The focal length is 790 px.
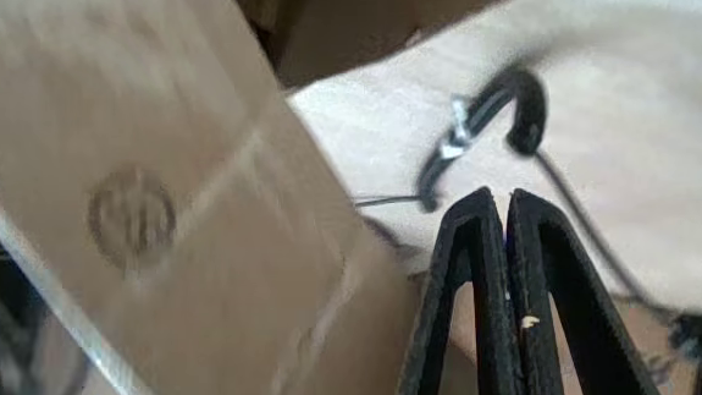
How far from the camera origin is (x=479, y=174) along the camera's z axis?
814 mm

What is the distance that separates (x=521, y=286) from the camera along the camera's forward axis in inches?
4.12

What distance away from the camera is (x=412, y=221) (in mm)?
1062

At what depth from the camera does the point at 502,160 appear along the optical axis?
75.8cm
